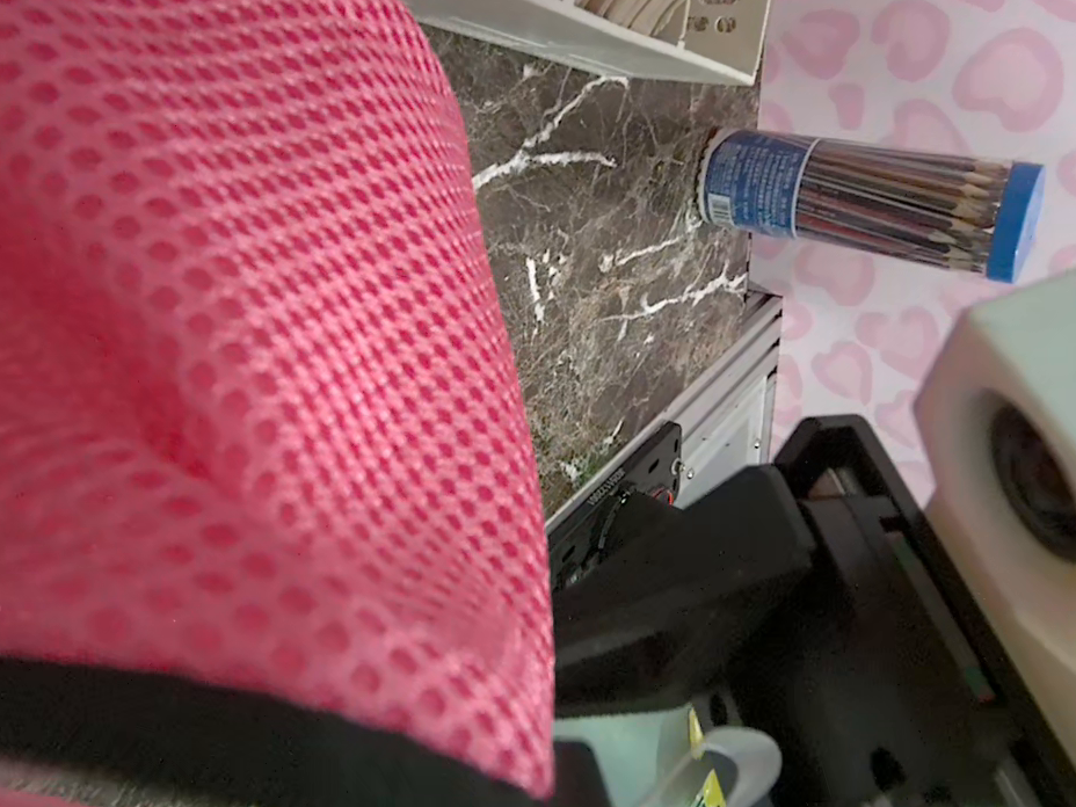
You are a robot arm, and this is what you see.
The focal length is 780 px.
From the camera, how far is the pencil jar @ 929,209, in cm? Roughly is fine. 47 cm.
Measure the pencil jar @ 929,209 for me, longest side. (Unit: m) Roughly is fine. 0.21 m.
